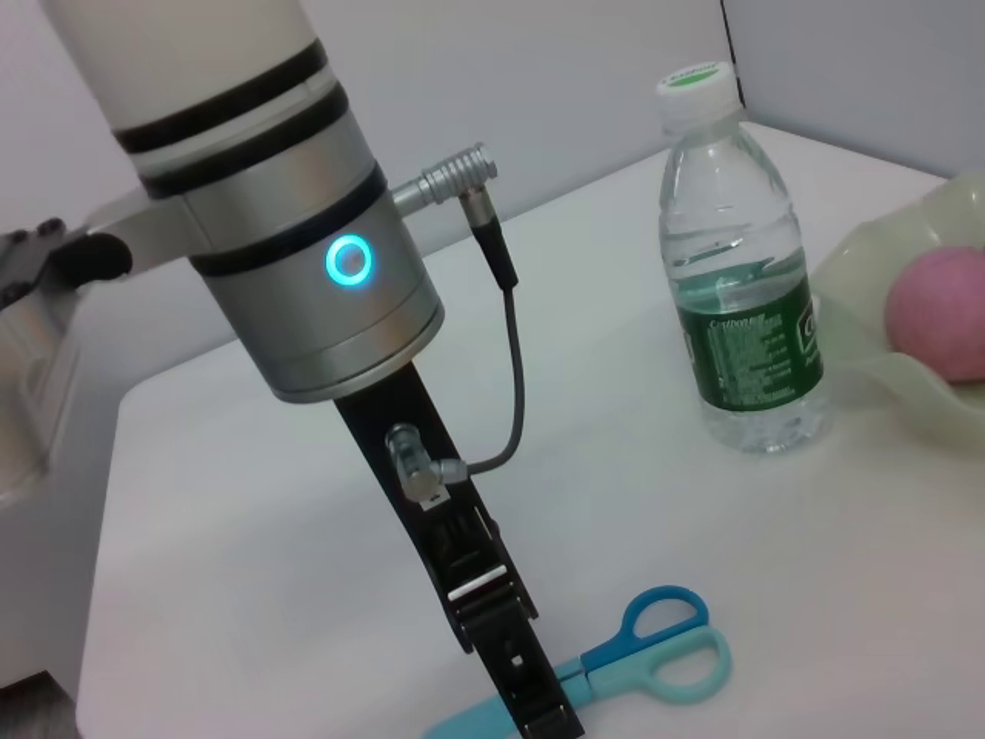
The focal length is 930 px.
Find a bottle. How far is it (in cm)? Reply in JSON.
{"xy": [742, 262], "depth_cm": 39.6}
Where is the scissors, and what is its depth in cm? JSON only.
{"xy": [654, 661], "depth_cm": 35.9}
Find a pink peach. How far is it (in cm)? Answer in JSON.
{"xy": [939, 308], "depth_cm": 41.8}
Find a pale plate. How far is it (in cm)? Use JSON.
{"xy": [856, 293], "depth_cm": 46.3}
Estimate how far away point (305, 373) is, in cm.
26.6
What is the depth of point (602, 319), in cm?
61.6
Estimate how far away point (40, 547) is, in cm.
82.1
